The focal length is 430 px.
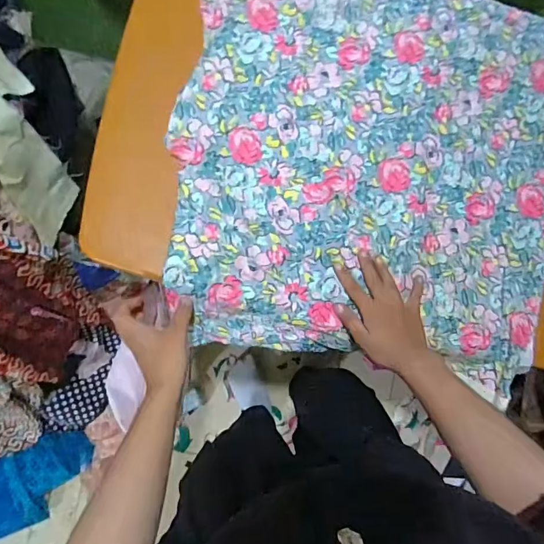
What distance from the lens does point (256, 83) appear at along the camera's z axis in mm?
566

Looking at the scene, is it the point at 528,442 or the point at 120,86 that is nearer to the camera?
the point at 528,442

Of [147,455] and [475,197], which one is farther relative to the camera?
[475,197]

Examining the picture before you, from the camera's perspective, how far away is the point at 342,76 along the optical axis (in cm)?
57.8

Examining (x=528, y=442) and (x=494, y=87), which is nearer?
(x=528, y=442)

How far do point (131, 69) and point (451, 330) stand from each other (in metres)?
0.54

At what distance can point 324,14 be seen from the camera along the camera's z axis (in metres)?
0.58

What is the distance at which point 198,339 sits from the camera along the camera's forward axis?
0.59m

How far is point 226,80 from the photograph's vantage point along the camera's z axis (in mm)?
562

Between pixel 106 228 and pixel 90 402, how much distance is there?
716mm

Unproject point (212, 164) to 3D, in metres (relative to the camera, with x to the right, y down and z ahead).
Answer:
(-0.073, -0.133, 0.551)

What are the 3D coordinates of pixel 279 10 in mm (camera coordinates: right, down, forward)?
(10, -338, 577)

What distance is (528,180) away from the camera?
0.60m

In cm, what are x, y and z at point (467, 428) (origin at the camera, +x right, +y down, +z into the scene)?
(19.5, 15.7, 42.2)

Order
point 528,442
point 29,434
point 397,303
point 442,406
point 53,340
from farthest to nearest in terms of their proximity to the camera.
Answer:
point 29,434 → point 53,340 → point 397,303 → point 442,406 → point 528,442

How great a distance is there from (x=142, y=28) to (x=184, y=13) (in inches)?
2.80

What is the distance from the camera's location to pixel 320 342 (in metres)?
0.58

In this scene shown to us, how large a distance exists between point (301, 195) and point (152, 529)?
0.40 metres

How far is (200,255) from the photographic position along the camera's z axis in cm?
53.0

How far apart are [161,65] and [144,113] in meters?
0.07

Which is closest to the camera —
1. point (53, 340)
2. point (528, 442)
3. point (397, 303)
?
point (528, 442)

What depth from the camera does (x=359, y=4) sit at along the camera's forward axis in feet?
1.92

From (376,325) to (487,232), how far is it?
0.21 meters
